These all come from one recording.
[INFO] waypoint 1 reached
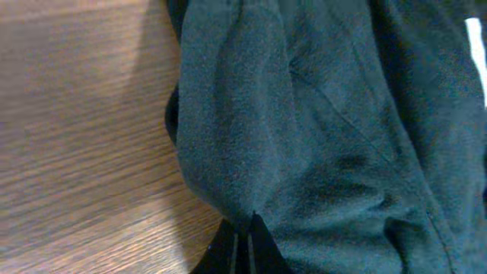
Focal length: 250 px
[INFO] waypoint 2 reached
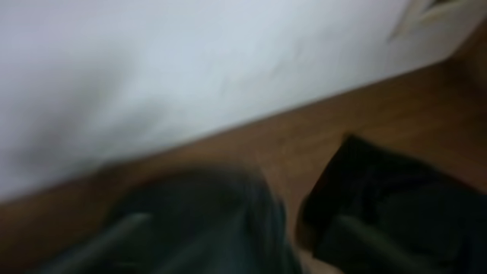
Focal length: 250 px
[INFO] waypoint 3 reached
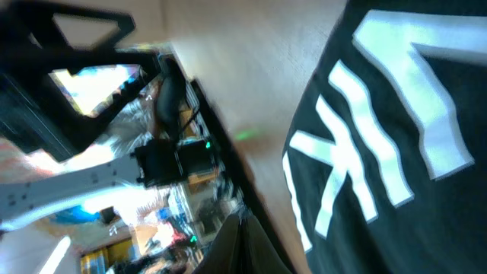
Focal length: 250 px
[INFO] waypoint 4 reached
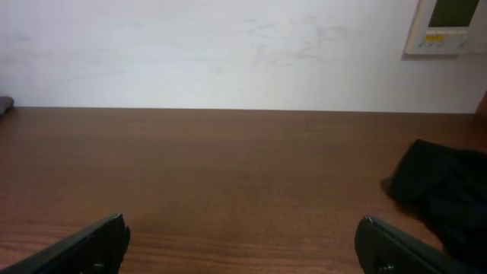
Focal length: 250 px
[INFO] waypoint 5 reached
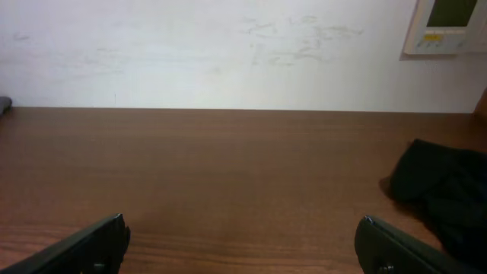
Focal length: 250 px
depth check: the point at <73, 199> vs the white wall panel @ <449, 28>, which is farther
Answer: the white wall panel @ <449, 28>
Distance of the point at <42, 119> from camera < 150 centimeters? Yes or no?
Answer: yes
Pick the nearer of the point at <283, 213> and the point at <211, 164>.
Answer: the point at <283, 213>
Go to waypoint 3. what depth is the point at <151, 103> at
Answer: around 176 centimeters
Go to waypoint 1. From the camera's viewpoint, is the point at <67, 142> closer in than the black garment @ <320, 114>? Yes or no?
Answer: yes
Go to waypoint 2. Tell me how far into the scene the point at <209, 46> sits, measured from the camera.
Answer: around 36 centimeters
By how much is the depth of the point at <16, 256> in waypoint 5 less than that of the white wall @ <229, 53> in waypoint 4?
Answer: 29 centimeters
